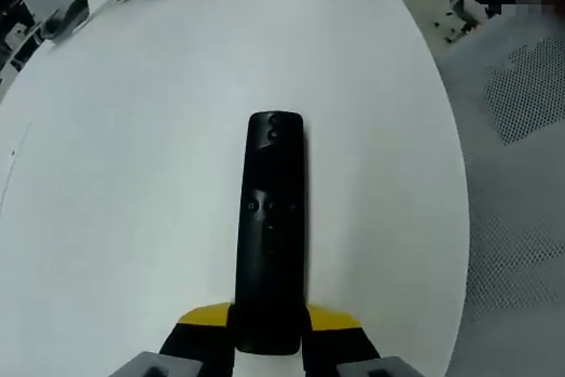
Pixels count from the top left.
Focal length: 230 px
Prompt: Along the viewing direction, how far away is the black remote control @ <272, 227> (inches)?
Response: Looks like 4.5 in.

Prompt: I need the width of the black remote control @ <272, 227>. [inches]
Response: Best guess: 1.4 in.

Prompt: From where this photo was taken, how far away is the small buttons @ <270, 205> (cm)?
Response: Roughly 11.7 cm from the viewpoint.

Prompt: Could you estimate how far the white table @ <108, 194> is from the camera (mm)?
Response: About 148 mm from the camera.

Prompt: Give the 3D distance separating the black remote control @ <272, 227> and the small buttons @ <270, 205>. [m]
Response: About 0.011 m apart.

